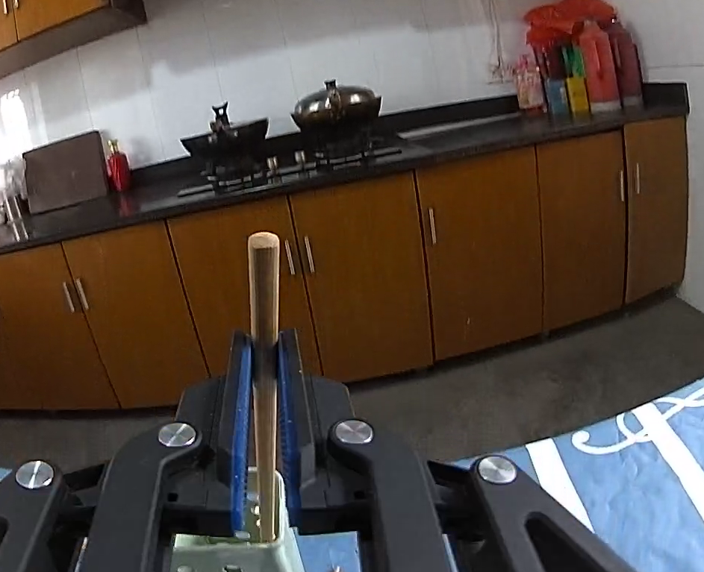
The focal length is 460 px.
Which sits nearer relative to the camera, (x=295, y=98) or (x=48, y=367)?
(x=48, y=367)

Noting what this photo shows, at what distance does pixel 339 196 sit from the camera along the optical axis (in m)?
1.31

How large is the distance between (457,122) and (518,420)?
3.884ft

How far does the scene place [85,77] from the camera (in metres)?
1.57

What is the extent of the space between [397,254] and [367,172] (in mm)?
267

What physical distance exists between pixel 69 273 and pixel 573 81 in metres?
2.01

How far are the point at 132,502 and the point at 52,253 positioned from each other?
1.53 meters

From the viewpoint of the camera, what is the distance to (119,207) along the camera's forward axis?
1397mm

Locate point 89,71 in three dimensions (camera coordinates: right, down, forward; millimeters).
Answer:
(-1092, -899, 1565)

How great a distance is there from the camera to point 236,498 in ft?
0.23

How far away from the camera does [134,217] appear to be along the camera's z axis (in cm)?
126.8

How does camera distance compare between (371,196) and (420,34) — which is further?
(420,34)

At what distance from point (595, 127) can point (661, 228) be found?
0.51 metres

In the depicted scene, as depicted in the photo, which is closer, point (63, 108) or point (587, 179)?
point (587, 179)

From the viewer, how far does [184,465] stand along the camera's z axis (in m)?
0.07

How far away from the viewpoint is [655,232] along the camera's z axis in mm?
1470

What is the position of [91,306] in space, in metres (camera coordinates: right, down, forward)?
(-0.852, 0.086, 1.353)

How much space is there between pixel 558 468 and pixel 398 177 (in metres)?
1.05

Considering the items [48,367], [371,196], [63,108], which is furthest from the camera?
[63,108]

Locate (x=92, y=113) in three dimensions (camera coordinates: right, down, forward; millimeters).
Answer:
(-1086, -722, 1632)

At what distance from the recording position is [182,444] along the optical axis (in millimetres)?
76

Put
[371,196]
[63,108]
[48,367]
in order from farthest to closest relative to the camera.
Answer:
[63,108]
[48,367]
[371,196]

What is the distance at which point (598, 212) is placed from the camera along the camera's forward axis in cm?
141.8
